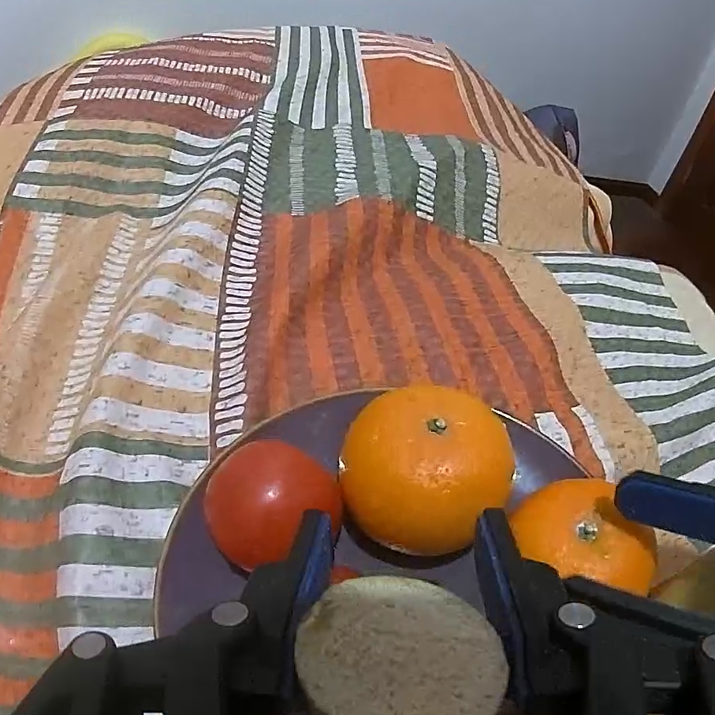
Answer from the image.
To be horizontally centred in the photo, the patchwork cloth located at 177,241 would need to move right.
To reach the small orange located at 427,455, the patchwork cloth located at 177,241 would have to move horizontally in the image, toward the right.
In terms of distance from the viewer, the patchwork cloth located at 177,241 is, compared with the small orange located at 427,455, farther.
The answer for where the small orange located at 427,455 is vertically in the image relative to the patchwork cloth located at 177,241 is down.
